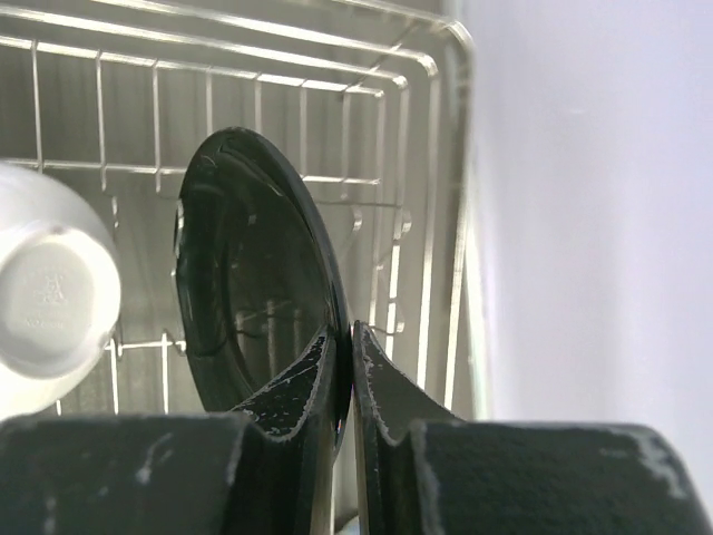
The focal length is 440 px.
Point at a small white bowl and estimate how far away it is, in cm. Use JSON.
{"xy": [60, 284], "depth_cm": 15.9}
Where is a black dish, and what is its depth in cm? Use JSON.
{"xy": [259, 283], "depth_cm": 19.6}
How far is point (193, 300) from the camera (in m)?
0.225
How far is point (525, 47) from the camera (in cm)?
34.4
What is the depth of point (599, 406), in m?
0.353
